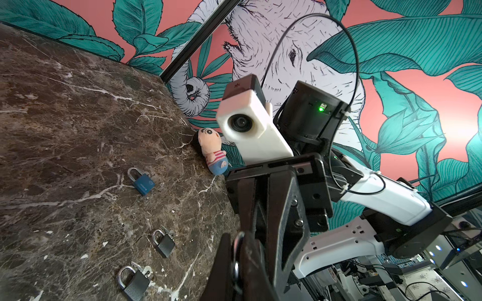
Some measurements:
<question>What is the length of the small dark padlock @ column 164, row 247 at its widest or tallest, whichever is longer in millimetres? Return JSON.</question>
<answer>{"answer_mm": 52}</answer>
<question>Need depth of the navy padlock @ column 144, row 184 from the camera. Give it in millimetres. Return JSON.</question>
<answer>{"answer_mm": 371}</answer>
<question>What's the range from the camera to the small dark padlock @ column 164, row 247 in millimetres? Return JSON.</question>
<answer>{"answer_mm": 334}</answer>
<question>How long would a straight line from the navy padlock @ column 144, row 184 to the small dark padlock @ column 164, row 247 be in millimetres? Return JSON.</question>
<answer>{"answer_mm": 129}</answer>
